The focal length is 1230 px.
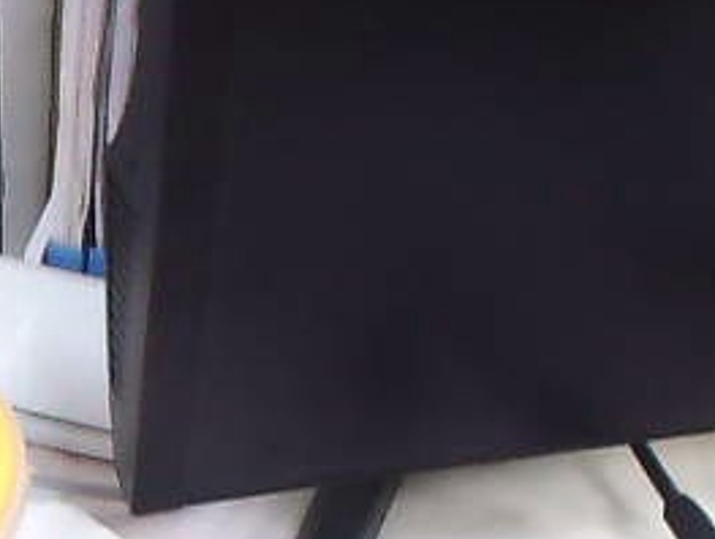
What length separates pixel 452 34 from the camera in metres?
0.276

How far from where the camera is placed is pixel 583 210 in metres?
0.317

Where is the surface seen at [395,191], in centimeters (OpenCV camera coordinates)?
(0.9, -1.8, 29.1)

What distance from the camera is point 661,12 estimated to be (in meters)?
0.296

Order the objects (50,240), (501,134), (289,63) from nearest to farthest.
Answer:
(289,63) < (501,134) < (50,240)

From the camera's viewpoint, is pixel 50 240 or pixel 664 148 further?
pixel 50 240

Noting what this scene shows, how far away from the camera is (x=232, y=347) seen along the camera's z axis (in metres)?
0.295

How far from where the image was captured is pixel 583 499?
430 millimetres

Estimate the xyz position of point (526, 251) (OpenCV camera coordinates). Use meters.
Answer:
(0.043, -0.005, 0.317)

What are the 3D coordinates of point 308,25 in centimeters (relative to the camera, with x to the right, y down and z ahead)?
(-1.0, -5.0, 26.2)

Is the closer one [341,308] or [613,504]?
[341,308]

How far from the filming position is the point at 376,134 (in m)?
0.281

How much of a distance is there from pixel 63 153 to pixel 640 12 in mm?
179

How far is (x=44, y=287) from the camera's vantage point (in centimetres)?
37.7

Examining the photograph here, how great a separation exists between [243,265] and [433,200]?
0.048 meters

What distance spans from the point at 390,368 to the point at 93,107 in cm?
12.1

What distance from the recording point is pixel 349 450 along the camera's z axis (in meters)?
0.328

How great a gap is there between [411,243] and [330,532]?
11.8cm

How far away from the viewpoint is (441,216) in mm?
300

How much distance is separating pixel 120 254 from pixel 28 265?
89mm

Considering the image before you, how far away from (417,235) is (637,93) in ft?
0.216

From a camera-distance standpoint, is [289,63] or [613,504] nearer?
[289,63]

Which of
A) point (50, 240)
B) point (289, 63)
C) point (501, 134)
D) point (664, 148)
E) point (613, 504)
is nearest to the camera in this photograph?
point (289, 63)
